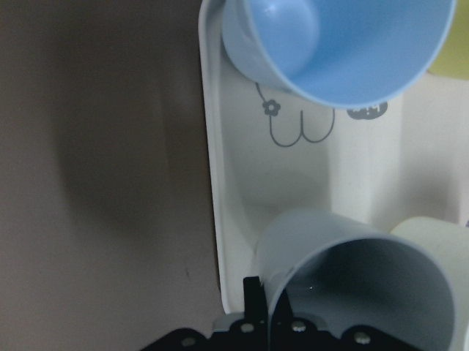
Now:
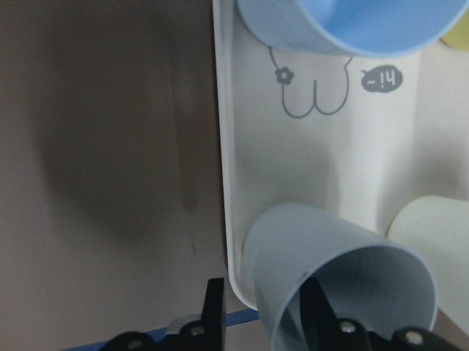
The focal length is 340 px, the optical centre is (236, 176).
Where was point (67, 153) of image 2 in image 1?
[65, 188]
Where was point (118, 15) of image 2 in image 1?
[111, 59]
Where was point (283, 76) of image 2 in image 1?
[271, 108]
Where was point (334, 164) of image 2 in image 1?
[323, 189]
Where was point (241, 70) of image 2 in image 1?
[229, 105]
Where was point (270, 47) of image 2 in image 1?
[257, 83]
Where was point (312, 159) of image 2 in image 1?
[301, 185]
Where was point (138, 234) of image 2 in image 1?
[135, 262]
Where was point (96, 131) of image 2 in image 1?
[92, 167]
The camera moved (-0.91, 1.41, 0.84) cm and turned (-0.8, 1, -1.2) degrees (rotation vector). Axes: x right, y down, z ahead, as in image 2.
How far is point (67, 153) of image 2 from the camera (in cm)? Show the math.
Match in image 1: (65, 188)
Lens distortion: small
With the camera's turn undone = (65, 188) rotated by (0.8, -1, 1.2) degrees = (57, 180)
Shift in y = 180 - 153 = 27 px
Pixels from centre = 180 - 176 = 4 px
Depth = (focal length * move down - pixels from centre * move ahead) / shift = (340 * 1.41 - 4 * 0.84) / 27 = (479.4 - 3.36) / 27 = 476.04 / 27 = 17.6 cm
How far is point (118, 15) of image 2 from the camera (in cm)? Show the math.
Match in image 1: (111, 59)
Lens distortion: small
With the camera's turn undone = (111, 59) rotated by (0.8, -1, 1.2) degrees = (106, 50)
Shift in y = 50 - 15 = 35 px
Pixels from centre = 50 - 176 = -126 px
Depth = (focal length * move down - pixels from centre * move ahead) / shift = (340 * 1.41 - (-126) * 0.84) / 35 = (479.4 - (-105.84)) / 35 = 585.24 / 35 = 16.7 cm
